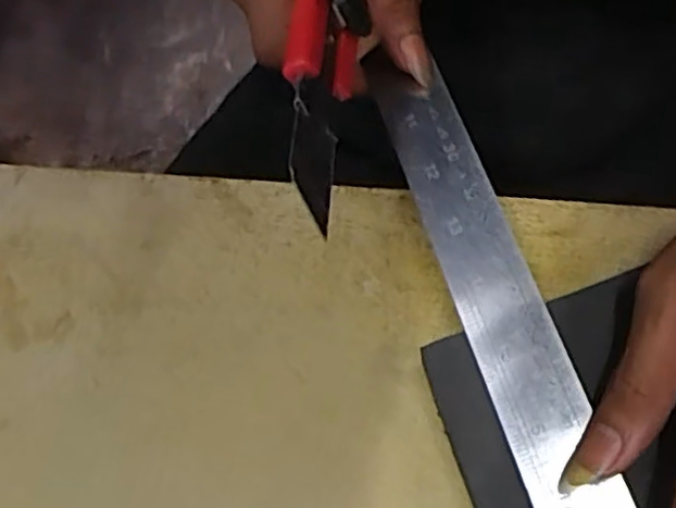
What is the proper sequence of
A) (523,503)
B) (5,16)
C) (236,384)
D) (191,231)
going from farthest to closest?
(5,16), (191,231), (236,384), (523,503)

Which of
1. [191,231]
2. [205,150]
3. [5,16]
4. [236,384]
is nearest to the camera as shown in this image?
[236,384]

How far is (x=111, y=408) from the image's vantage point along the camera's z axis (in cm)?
28.5

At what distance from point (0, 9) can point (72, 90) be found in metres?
0.255

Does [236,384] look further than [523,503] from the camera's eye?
Yes

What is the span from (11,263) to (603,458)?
24.4 cm

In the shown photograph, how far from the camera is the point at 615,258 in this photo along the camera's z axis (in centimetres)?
26.3

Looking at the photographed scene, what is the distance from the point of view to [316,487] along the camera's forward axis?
10.04 inches

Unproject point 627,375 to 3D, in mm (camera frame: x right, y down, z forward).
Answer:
(88, 38, 207)

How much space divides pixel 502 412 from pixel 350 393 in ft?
0.201

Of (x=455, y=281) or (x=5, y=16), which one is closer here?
(x=455, y=281)

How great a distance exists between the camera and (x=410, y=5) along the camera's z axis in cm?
27.6

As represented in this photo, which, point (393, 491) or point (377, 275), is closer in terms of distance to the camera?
point (393, 491)

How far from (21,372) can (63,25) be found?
126.5cm

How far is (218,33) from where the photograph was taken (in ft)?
4.219

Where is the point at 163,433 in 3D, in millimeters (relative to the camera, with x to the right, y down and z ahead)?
(-60, 64, 276)

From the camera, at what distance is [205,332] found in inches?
11.29

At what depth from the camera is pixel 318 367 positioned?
27.3 centimetres

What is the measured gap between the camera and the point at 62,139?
1265 millimetres

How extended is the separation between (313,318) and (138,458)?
0.077 meters

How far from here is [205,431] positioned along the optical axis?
0.271 metres

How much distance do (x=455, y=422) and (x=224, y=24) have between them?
1173 millimetres

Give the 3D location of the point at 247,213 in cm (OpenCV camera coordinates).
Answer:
(-3.5, -1.7, 30.4)
